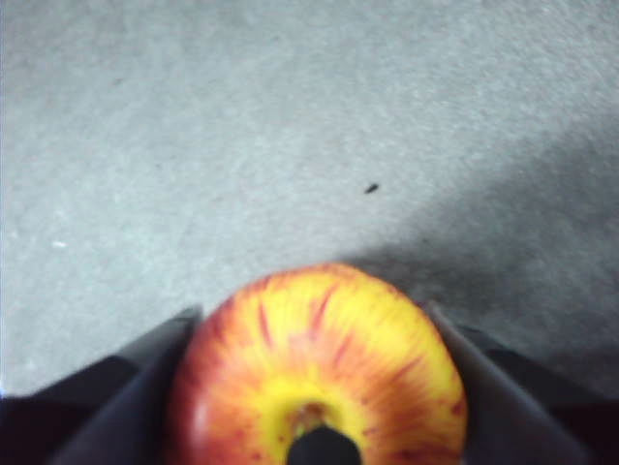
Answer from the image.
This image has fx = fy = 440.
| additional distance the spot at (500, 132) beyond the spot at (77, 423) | 69 millimeters |
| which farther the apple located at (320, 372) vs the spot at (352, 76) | The spot at (352, 76) |
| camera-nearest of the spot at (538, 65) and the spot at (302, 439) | The spot at (302, 439) |
